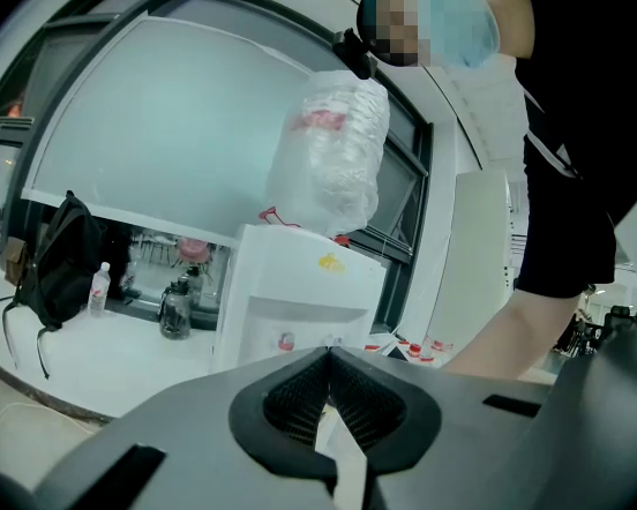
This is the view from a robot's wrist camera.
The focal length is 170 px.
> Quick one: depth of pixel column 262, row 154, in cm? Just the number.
87.6
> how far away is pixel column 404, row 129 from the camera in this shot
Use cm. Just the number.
155.9
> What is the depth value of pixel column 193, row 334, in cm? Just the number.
64.5
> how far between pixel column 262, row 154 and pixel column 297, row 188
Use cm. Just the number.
73.2
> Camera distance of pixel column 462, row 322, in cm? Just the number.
101.0
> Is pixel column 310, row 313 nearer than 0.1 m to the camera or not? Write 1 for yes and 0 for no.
0
